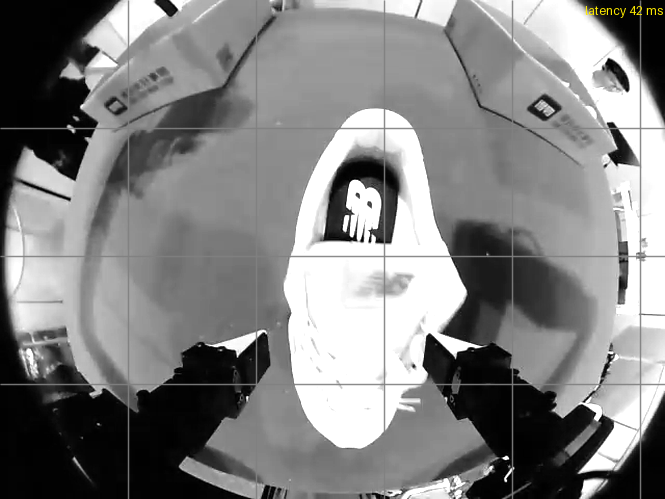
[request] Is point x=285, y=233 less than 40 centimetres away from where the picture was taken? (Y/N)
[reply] Y
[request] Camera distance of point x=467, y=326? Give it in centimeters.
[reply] 22.1 centimetres
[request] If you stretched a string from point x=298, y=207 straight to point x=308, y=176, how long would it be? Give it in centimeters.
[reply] 3.8 centimetres
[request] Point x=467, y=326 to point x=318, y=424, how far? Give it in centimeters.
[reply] 19.3 centimetres
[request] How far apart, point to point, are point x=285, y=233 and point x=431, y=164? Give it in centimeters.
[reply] 18.5 centimetres
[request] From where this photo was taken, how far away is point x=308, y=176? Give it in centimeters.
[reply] 22.2 centimetres
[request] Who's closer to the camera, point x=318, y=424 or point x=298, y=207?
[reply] Point x=318, y=424
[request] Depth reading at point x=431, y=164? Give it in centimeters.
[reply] 23.0 centimetres
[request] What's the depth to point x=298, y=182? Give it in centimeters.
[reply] 22.1 centimetres
